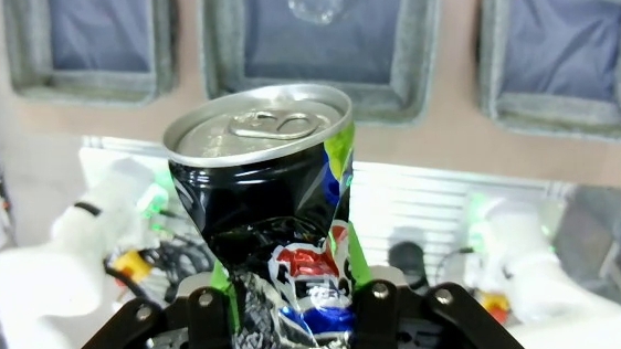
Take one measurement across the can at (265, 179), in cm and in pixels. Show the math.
True size ≈ 5.5 cm
Endpoints: (181, 201), (351, 158)
Size in the image = sqrt((351 - 181)^2 + (201 - 158)^2) = 175 px
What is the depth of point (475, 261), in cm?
74.2
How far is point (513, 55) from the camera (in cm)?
48.7
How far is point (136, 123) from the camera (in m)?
0.637
